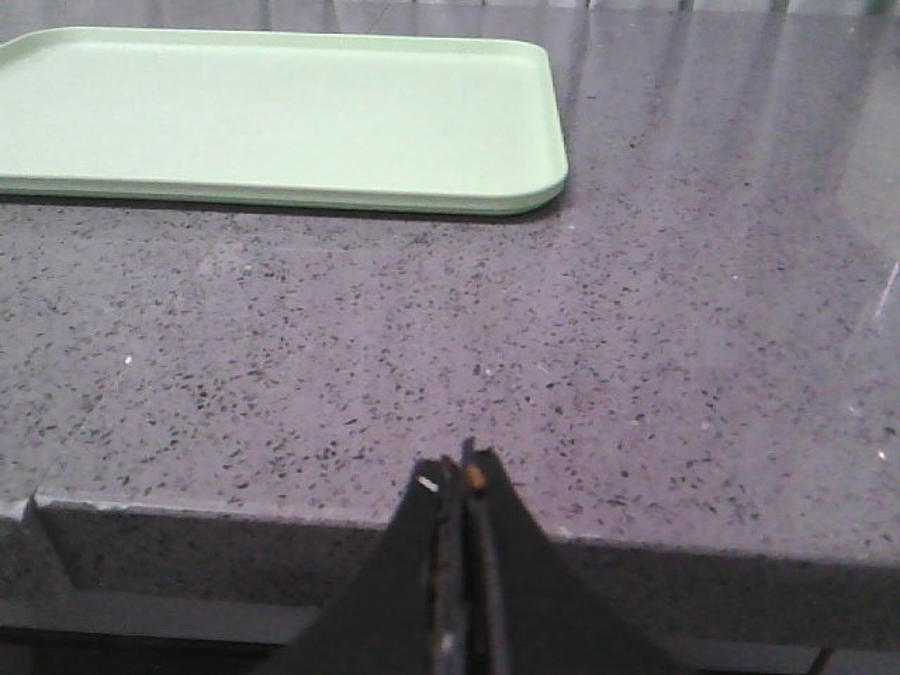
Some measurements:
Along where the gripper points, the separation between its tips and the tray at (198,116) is 313 mm.
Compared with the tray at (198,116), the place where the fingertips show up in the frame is lower.
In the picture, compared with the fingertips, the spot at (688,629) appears lower.
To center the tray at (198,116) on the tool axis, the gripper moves 145 mm left and 41 mm up.
